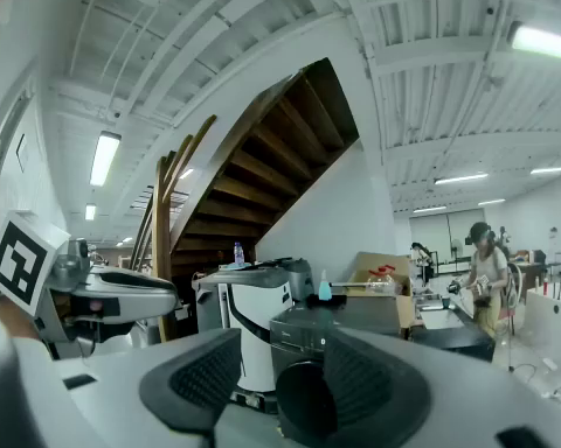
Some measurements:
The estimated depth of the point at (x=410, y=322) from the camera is 34.8 in.
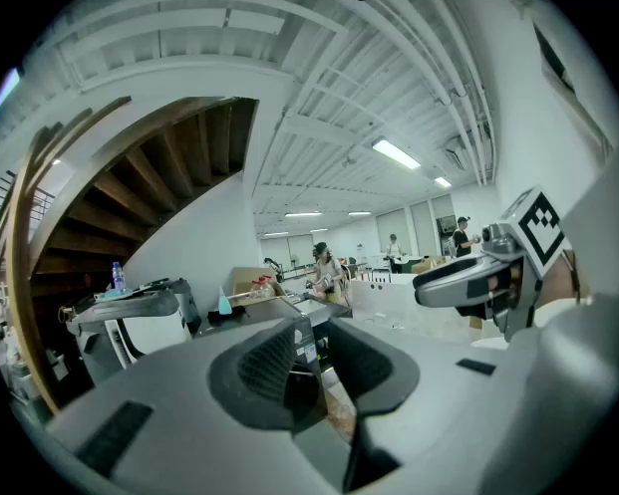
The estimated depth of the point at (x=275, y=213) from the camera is 192.6 in.
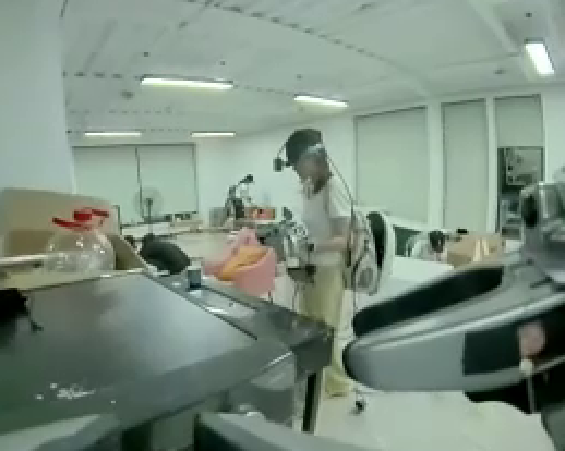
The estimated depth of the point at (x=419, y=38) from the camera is 146.4 in.
